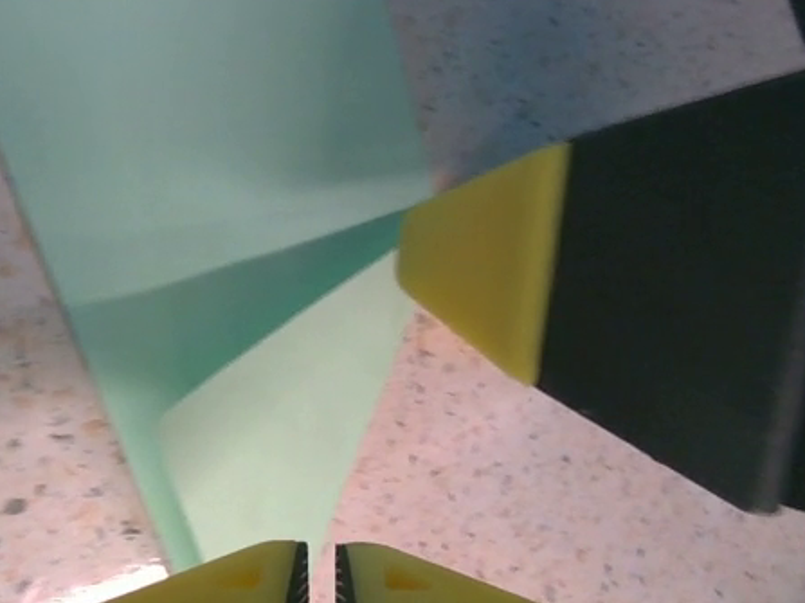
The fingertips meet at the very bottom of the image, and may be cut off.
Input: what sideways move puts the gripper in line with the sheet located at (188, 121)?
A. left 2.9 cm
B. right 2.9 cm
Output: A. left 2.9 cm
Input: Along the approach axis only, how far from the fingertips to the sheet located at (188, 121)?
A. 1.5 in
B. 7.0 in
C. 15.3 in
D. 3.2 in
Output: D. 3.2 in
